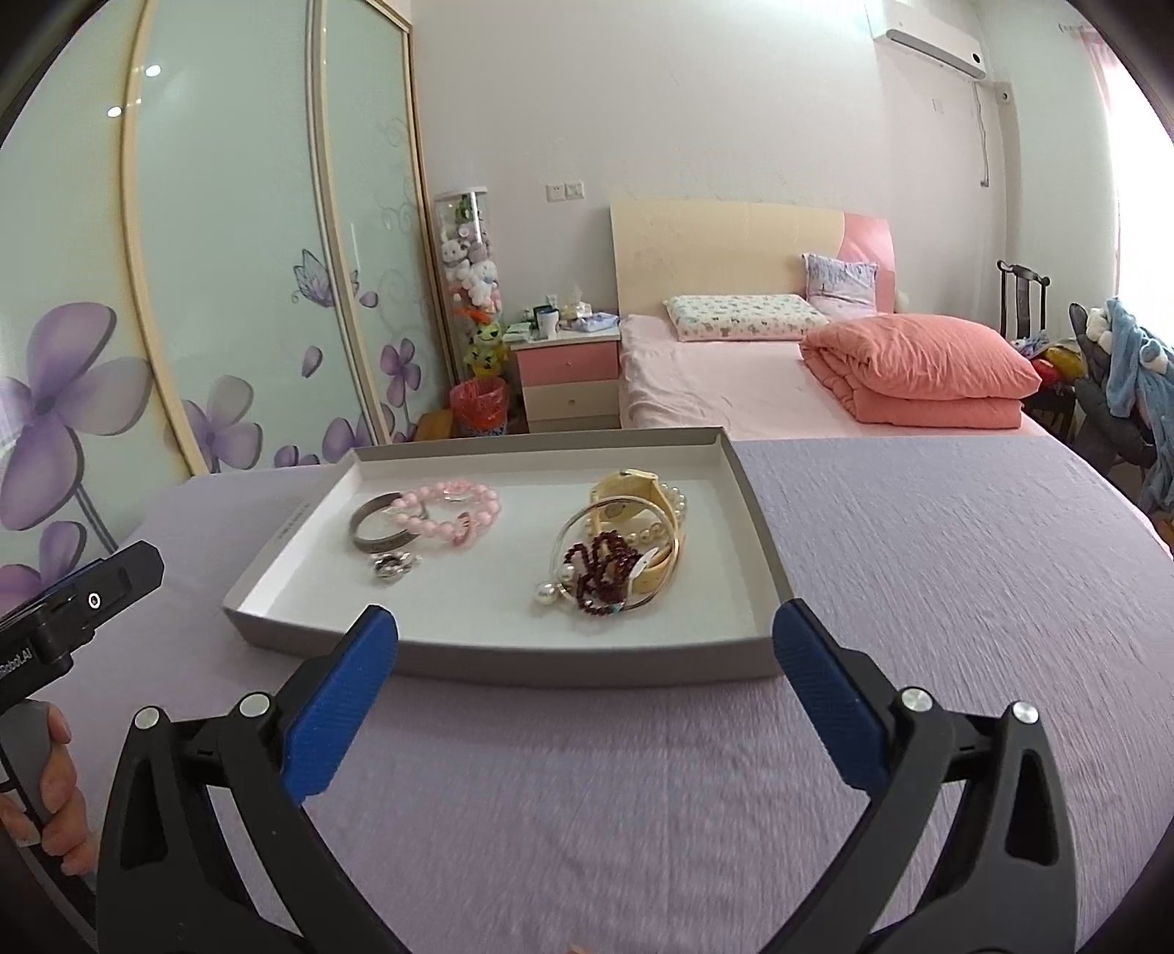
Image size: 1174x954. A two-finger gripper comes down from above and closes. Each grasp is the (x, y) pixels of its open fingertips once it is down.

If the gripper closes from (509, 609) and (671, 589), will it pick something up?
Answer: No

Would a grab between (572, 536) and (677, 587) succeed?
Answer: Yes

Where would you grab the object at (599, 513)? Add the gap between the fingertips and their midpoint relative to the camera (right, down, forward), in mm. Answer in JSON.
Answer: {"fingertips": [[547, 556], [690, 537]], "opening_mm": 89, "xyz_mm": [20, 43, 271]}

